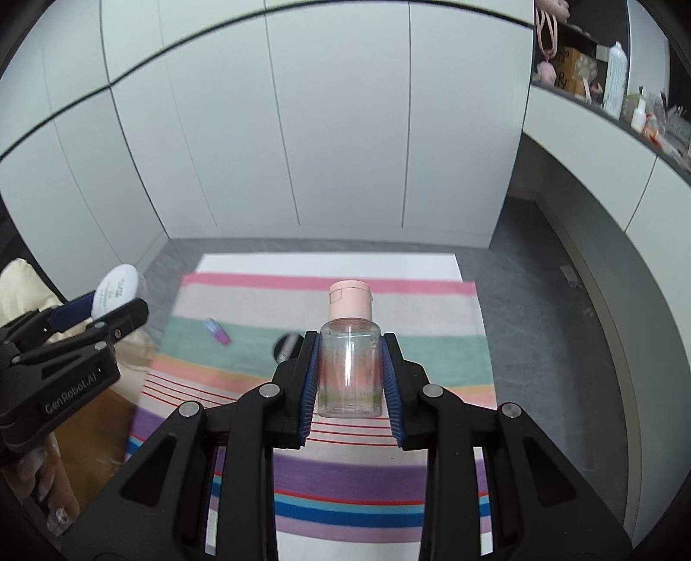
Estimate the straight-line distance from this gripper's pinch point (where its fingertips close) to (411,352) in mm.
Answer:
267

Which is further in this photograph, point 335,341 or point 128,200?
point 128,200

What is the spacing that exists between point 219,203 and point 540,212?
1886 mm

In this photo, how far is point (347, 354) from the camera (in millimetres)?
103

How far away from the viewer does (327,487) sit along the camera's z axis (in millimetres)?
242

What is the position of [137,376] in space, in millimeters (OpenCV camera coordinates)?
(-417, 205, 377)

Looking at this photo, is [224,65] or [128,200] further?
[128,200]

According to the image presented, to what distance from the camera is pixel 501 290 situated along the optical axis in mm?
975

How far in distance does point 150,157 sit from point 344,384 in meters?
1.446

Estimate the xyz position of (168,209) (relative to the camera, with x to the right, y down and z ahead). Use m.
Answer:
(-0.983, -0.354, 1.204)

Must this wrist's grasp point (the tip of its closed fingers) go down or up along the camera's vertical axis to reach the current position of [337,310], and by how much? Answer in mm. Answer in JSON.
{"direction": "up", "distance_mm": 20}

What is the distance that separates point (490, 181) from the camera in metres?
0.902

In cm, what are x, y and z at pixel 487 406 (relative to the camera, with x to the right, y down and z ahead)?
(19.4, 18.4, 29.5)

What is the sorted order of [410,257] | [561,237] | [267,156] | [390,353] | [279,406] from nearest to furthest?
1. [279,406]
2. [390,353]
3. [410,257]
4. [267,156]
5. [561,237]

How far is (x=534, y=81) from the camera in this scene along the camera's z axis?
1.822ft

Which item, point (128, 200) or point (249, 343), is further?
point (128, 200)

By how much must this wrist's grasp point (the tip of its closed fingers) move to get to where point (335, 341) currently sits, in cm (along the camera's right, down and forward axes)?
(-0.6, -0.8, -2.3)

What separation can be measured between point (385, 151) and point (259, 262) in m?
0.652

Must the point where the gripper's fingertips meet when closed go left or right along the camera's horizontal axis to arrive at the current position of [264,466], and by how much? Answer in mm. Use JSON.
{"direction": "left", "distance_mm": 19}

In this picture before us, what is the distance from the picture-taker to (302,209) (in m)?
1.133

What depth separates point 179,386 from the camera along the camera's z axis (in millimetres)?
334

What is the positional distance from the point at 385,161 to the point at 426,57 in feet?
1.406

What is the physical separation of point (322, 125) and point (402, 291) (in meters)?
0.713

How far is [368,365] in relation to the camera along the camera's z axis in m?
0.103

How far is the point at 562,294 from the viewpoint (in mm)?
924

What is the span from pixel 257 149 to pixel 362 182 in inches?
17.48

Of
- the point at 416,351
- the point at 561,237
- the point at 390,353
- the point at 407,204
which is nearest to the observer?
the point at 390,353
